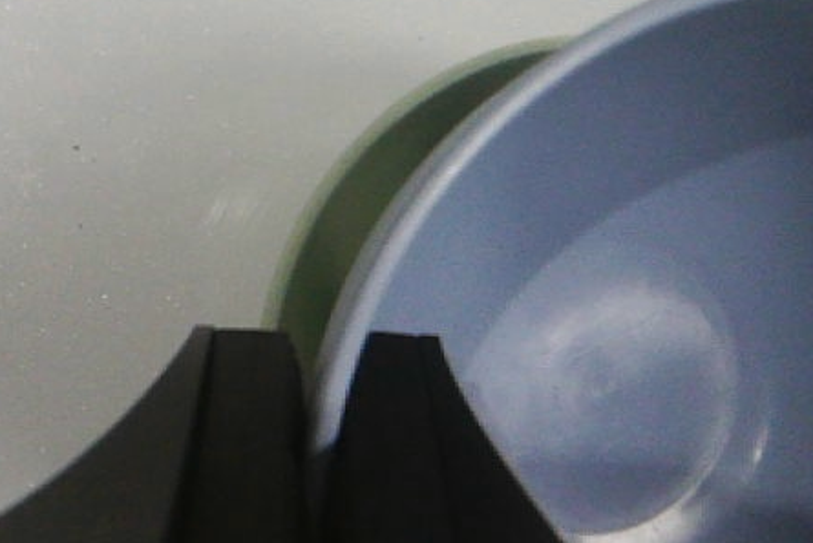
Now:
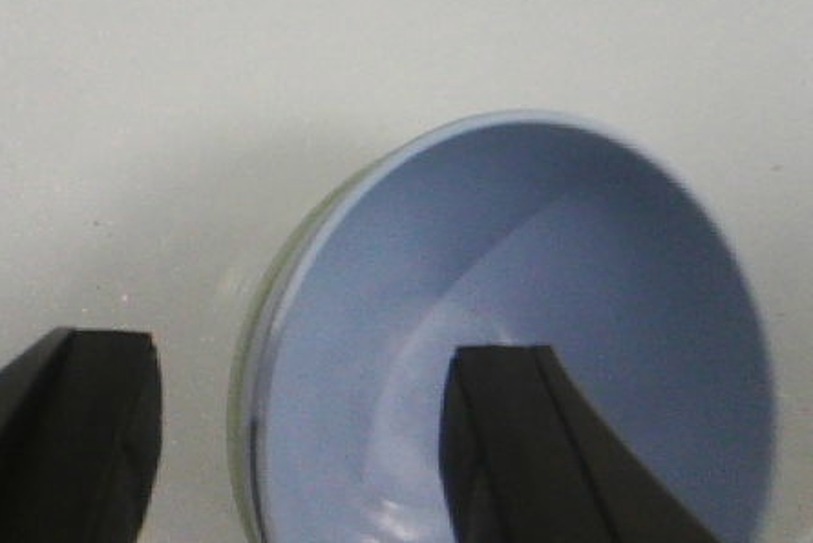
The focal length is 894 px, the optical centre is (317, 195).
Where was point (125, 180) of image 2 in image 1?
[116, 93]
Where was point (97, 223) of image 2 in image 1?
[83, 145]
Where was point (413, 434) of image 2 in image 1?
hidden
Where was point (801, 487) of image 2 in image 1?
out of view
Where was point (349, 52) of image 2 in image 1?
out of view
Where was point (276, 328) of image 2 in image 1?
moved
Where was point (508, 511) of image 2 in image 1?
on the gripper
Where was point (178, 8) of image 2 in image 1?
out of view
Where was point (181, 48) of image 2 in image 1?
out of view
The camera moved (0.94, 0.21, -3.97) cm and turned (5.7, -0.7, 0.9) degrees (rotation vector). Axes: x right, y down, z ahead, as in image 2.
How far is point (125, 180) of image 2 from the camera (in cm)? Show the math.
Same point in image 1: (116, 93)
Lens distortion: small
Corrected for the turn = (116, 93) rotated by (-5.7, 0.7, -0.9) degrees = (128, 186)
Disparity in y = 186 − 180 = 6 px, too small to triangulate
Estimated depth ≈ 25.4 cm
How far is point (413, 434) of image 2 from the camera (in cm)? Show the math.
Same point in image 1: hidden, so can't triangulate
Estimated depth ≈ 24.6 cm
